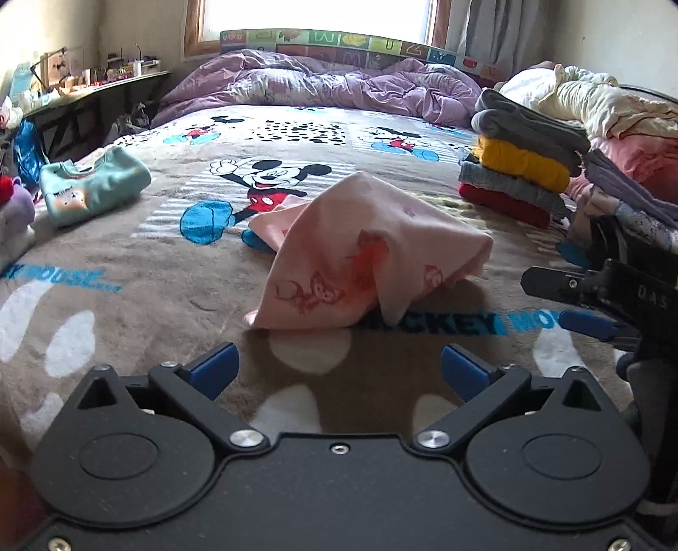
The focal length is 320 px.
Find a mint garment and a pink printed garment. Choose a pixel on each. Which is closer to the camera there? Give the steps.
Mint garment: pixel (76, 196), depth ~ 35.5 cm
Pink printed garment: pixel (365, 246), depth ~ 23.9 cm
Compare the depths: 23.9 < 35.5
Closer to the camera: pink printed garment
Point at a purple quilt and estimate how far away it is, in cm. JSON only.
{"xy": [434, 92], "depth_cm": 131.4}
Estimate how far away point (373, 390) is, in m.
0.235
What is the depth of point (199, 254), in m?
0.333
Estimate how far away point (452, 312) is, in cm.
31.2
